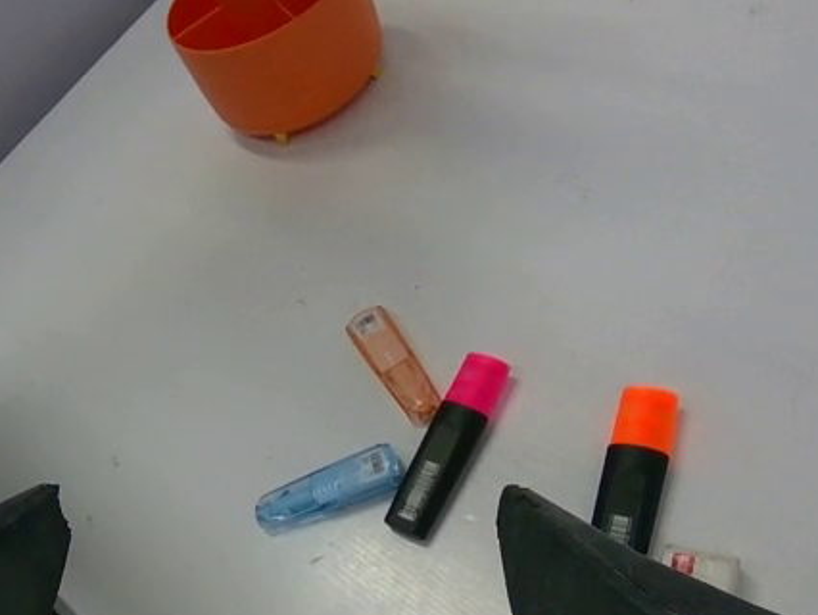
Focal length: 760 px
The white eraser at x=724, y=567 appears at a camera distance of 30.7 centimeters.
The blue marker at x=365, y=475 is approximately 2.5 centimeters in width.
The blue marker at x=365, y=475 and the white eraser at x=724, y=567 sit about 17.0 centimeters from each other.
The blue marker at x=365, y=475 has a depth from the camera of 39.8 centimeters.
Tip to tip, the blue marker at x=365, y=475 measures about 8.3 centimeters.
